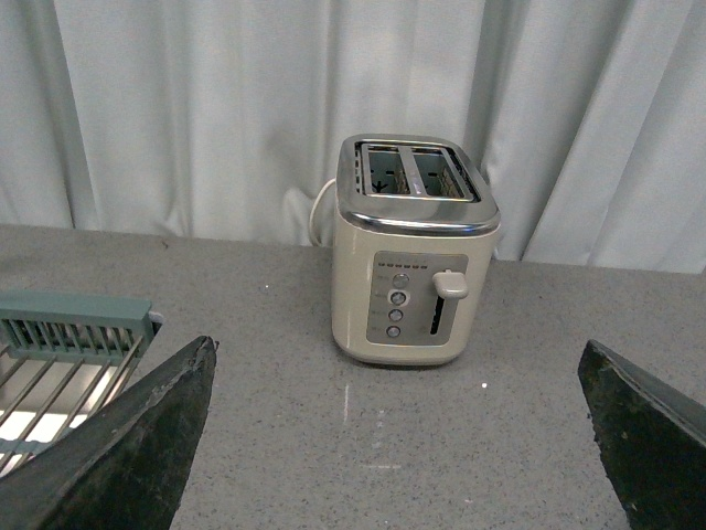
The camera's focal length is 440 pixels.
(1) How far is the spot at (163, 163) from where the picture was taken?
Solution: 624 millimeters.
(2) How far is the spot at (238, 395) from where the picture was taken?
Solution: 433 millimeters.
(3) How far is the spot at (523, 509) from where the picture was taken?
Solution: 356 millimeters.
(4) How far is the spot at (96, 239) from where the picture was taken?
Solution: 661 millimeters.
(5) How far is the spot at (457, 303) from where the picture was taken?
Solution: 414 millimeters.
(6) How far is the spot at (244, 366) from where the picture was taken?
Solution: 465 millimeters.
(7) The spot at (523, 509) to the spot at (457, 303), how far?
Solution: 179 millimeters.
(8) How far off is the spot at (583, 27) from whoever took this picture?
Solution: 506 millimeters.
